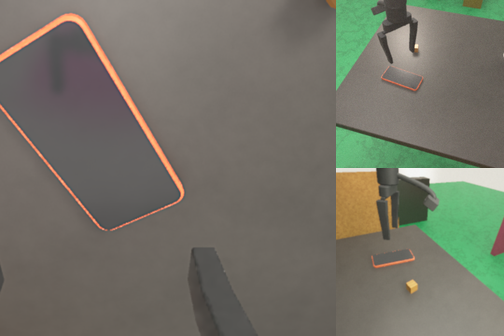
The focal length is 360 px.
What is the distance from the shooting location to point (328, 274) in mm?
336

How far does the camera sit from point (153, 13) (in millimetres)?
194

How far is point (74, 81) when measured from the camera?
20.0 cm

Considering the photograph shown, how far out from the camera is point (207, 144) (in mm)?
245

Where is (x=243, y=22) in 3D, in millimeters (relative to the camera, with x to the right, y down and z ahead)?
(40, -79, 203)

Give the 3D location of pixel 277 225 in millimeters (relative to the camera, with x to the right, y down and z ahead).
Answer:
(84, 45, 295)

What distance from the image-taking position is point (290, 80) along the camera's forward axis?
22.7 centimetres

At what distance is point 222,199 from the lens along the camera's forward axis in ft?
0.897

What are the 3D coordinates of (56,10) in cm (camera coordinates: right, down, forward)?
(-5.9, -8.4, 18.6)

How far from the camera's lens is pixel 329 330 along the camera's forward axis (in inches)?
15.24

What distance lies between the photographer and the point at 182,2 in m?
0.193

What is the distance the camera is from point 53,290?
31.2 cm

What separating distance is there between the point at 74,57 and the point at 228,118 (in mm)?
103
